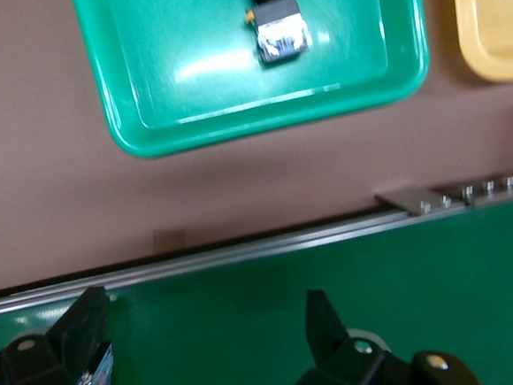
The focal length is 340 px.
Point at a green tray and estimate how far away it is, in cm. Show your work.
Position in the image: (125, 93)
Edges: (89, 58), (428, 58)
Span in pixels = 428 - 89 = 339 px
True span ≈ 25.6 cm
Depth = focal length × true span / span in pixels = 340 × 25.6 / 339 = 25.7 cm
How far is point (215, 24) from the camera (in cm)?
27.6
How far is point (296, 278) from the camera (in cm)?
23.6
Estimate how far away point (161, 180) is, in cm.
29.7
